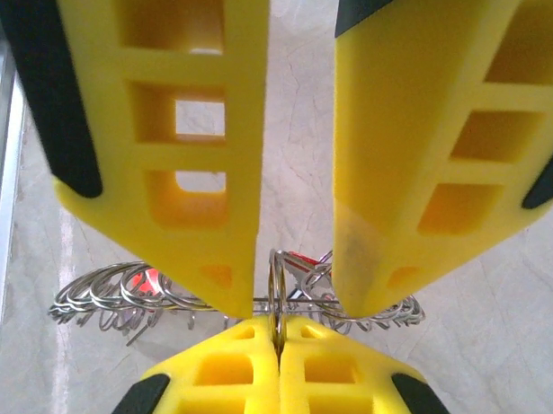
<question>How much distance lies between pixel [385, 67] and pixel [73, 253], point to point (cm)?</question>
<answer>26.5 centimeters</answer>
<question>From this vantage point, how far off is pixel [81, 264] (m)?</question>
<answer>0.255 meters</answer>
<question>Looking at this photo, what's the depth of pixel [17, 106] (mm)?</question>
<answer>280 millimeters</answer>
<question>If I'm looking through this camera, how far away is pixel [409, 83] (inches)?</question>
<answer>2.1 inches</answer>
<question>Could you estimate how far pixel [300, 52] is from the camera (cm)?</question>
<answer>34.9 centimeters</answer>
